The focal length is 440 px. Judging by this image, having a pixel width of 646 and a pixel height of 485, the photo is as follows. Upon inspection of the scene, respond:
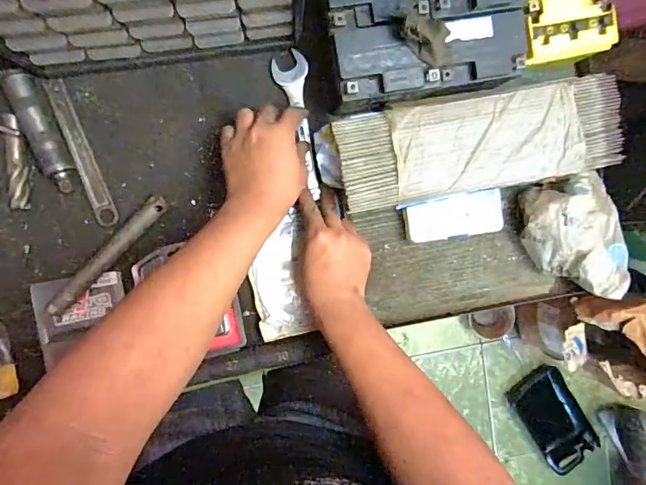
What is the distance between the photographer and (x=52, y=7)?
37.4 cm

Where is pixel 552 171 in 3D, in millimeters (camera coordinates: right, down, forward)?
(272, -83, 508)

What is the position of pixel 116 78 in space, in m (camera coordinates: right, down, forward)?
(-0.241, -0.192, 0.528)

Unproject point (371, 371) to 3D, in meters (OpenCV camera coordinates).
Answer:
(0.049, 0.129, 0.440)

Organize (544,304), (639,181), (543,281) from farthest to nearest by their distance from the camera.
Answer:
(544,304)
(639,181)
(543,281)

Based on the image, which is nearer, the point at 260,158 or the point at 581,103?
the point at 260,158

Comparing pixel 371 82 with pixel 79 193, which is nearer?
pixel 371 82

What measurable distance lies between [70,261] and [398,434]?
0.42 metres

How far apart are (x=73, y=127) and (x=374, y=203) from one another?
35.7 centimetres

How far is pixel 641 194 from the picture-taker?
1.01m

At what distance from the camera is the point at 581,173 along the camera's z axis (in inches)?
20.83

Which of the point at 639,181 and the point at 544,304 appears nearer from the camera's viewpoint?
the point at 639,181

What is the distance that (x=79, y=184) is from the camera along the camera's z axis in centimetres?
52.4

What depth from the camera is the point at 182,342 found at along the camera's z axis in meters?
0.35

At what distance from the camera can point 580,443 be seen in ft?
4.49

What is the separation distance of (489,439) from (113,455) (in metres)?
1.37

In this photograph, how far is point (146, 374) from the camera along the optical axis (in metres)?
0.33

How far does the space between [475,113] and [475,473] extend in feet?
1.20

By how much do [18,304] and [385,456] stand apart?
45.9 centimetres

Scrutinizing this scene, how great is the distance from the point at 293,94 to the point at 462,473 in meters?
0.44

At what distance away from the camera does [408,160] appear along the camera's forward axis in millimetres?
492

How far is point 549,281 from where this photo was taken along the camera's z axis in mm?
593

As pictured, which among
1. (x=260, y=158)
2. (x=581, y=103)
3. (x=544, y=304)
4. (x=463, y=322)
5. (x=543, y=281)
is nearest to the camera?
(x=260, y=158)
